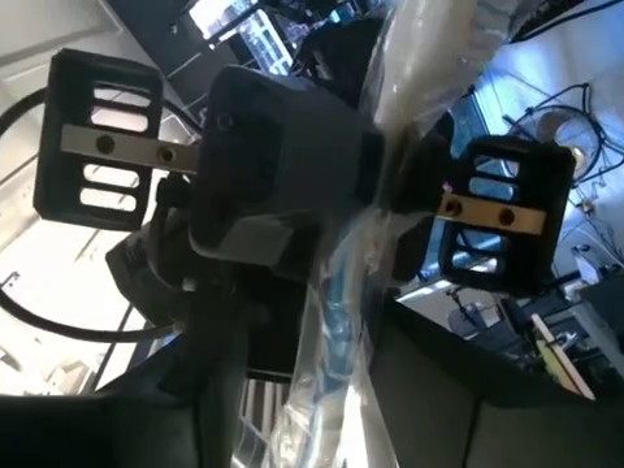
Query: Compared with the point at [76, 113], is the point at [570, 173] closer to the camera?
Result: no
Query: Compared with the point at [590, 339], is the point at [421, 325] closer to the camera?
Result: yes
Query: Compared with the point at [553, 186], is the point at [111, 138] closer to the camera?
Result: yes
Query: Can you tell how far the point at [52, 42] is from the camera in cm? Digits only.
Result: 315.9
